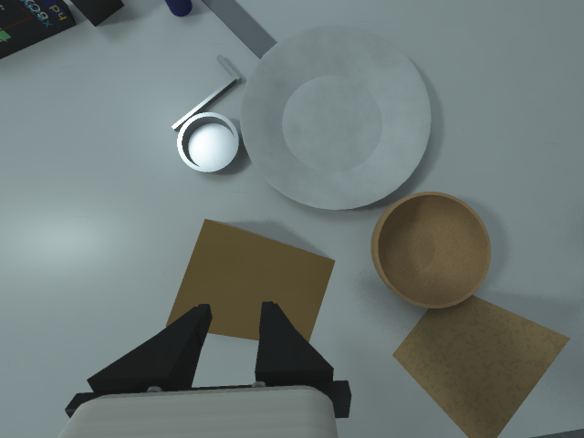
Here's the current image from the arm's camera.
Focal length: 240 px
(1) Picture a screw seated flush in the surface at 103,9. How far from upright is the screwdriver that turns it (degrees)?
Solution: 90
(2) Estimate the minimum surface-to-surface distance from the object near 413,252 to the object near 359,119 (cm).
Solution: 1
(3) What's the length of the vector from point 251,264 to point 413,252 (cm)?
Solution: 15
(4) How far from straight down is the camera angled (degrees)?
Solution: 4
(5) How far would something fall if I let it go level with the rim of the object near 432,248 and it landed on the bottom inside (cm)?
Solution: 4
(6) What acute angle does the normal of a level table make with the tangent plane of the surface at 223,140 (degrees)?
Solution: 90
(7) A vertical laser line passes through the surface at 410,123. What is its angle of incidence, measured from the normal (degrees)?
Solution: 27
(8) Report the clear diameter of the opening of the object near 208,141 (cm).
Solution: 5
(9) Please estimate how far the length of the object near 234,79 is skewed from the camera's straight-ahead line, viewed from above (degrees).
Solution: 52
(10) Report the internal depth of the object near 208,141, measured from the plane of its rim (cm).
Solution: 1
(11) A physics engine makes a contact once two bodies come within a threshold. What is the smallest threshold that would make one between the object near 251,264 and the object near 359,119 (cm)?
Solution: 4
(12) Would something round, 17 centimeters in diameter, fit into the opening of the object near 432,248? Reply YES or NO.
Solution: NO
